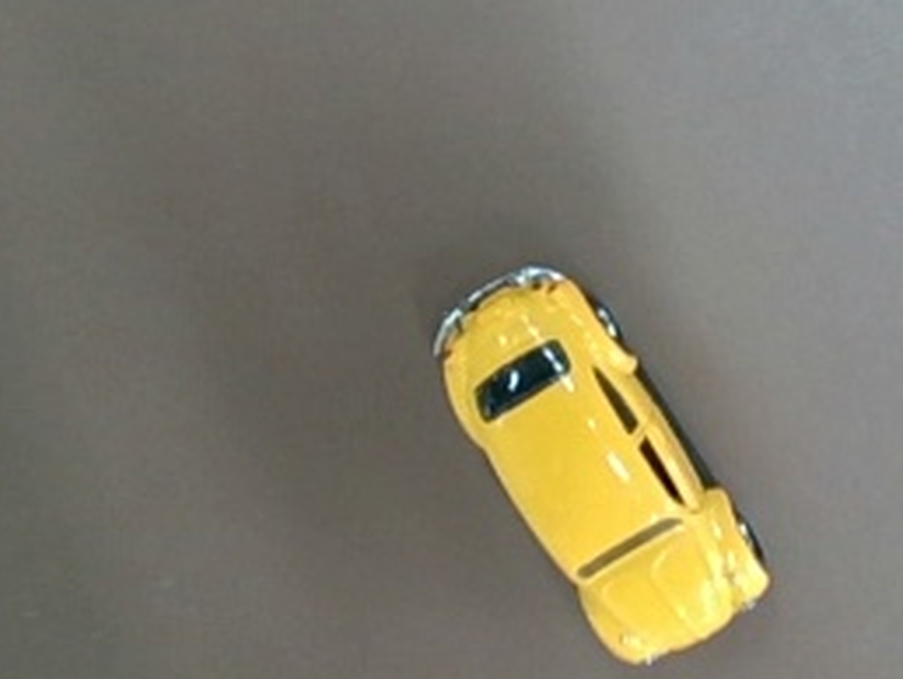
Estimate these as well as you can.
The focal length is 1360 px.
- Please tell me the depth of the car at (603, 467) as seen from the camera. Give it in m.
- That's 0.331 m.
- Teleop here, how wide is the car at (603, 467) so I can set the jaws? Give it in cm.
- 4.5 cm, roughly.
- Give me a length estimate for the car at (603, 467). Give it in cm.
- Maybe 10.7 cm.
